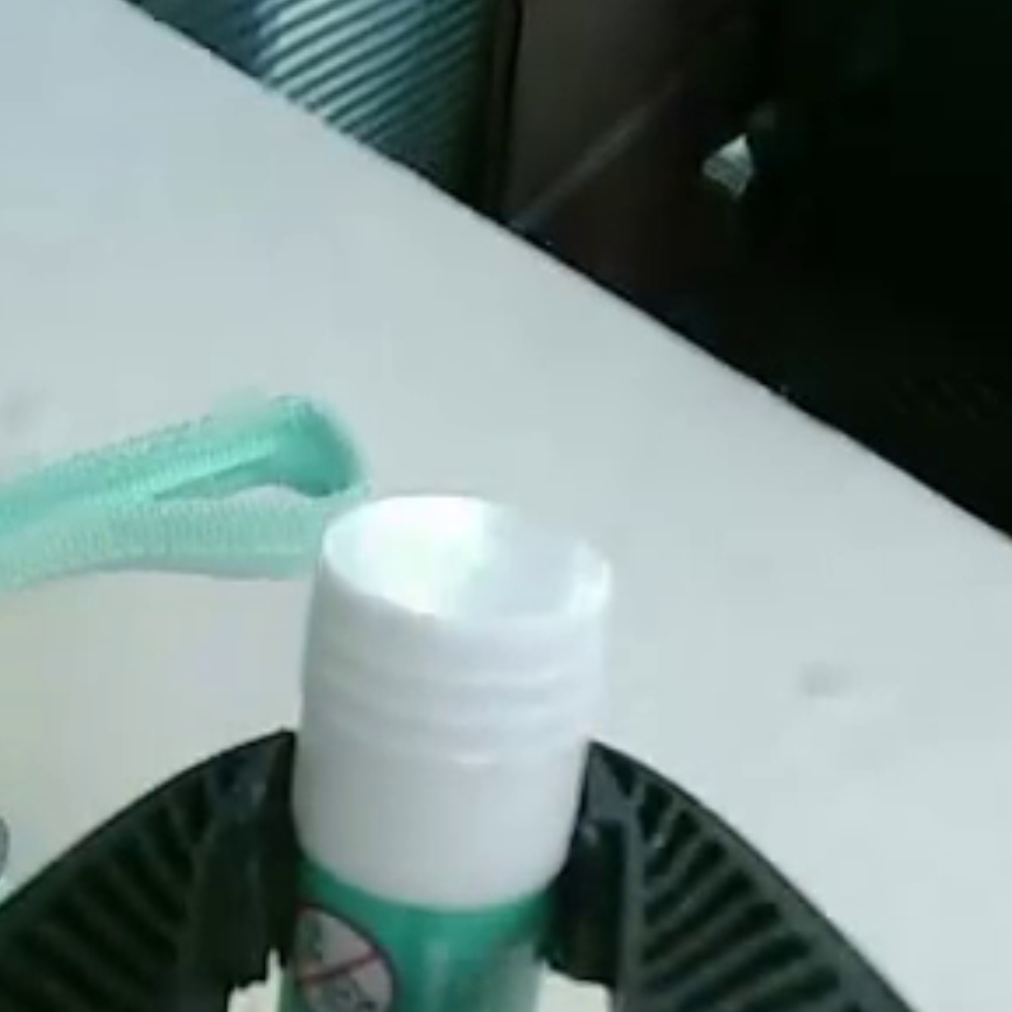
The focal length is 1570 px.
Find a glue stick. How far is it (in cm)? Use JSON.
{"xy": [453, 663], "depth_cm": 11.6}
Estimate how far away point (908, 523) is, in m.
0.557
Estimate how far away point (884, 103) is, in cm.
75.6
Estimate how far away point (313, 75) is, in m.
1.153
